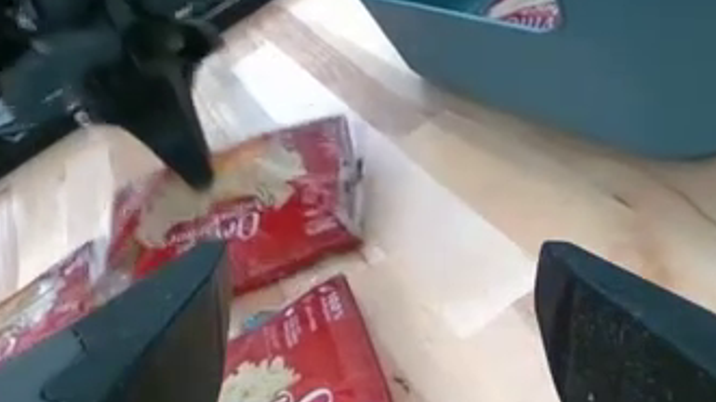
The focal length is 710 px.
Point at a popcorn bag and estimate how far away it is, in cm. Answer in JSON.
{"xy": [277, 206], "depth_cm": 37.5}
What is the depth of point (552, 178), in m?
0.318
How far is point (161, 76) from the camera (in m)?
0.395
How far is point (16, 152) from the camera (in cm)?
71.6
